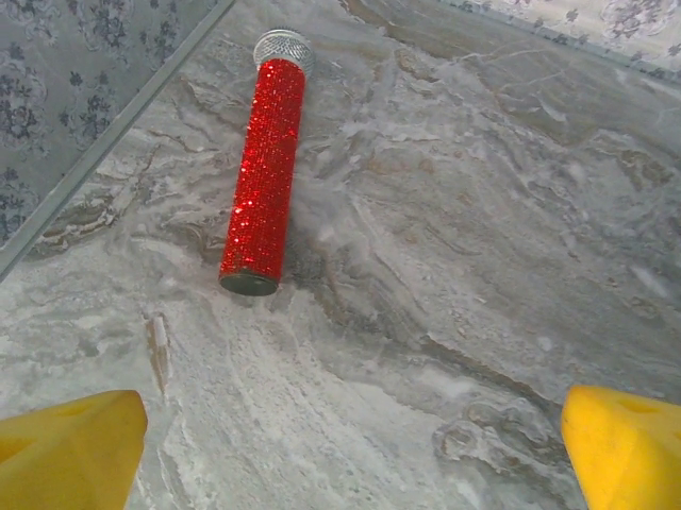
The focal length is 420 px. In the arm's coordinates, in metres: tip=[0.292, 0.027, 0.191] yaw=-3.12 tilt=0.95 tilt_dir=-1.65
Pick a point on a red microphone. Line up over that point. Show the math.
Red microphone: at (263, 159)
Where the gripper would land: (310, 455)
Gap right in the image ≈ -0.043 m
Gap up in the image ≈ 0.185 m
Image right, in the arm's axes = (cos(yaw), sin(yaw)) = (cos(-3.12), sin(-3.12)) = (-1.000, -0.022)
Image up, in the arm's axes = (-sin(yaw), cos(yaw)) = (0.022, -1.000)
Move = gap right · image right + gap up · image up = -0.043 · (-1.000, -0.022) + 0.185 · (0.022, -1.000) = (0.047, -0.184) m
Goal = tip + move = (0.292, 0.027) + (0.047, -0.184) = (0.339, -0.157) m
Length of the move = √(0.047² + (-0.184)²) = 0.190 m
Lined up to begin with (within 0.02 m)? 0.190 ≥ 0.02, so no
